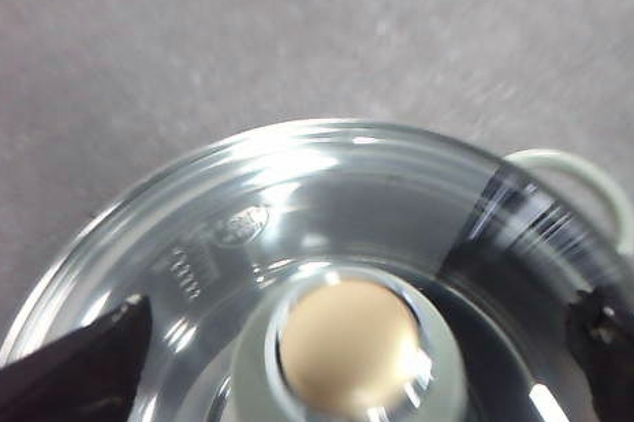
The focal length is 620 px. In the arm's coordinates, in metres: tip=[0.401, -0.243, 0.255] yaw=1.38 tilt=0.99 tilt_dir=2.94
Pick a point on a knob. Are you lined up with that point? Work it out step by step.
Knob: at (353, 385)
Spot straight below the gripper: (361, 384)
Error right in the image: about -0.002 m
Error up in the image: about 0.000 m
Image right, in the arm's axes = (cos(yaw), sin(yaw)) = (cos(1.38), sin(1.38)) = (0.190, 0.982)
Image up, in the arm's axes = (-sin(yaw), cos(yaw)) = (-0.982, 0.190)
Move = error right * image right + error up * image up = -0.002 * (0.190, 0.982) + 0.000 * (-0.982, 0.190) = (0.000, -0.002) m
New position = tip + move = (0.401, -0.243) + (0.000, -0.002) = (0.401, -0.245) m
Distance to move = sqrt(0.000^2 + (-0.002)^2) = 0.002 m
Lined up (within 0.02 m)? 0.002 < 0.02, so yes
